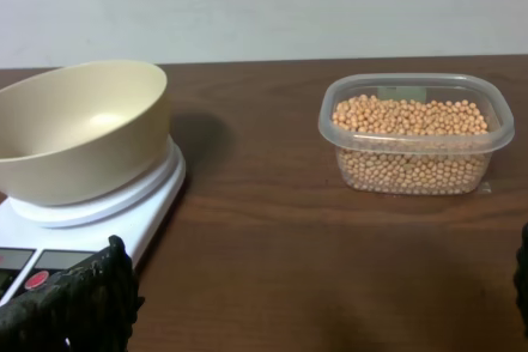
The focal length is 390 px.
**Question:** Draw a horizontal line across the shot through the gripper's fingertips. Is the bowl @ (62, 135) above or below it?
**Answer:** Above.

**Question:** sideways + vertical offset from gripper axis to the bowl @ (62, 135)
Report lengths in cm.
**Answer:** Left 25.7 centimetres; down 9.1 centimetres.

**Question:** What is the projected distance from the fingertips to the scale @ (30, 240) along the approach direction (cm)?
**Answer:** 17.1 centimetres.

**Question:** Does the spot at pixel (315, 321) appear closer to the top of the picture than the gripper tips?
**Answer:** No.

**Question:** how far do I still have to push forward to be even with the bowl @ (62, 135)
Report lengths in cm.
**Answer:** 27.9 centimetres.

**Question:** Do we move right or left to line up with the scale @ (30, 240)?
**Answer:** Left.

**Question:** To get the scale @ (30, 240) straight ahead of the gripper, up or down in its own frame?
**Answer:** Down.

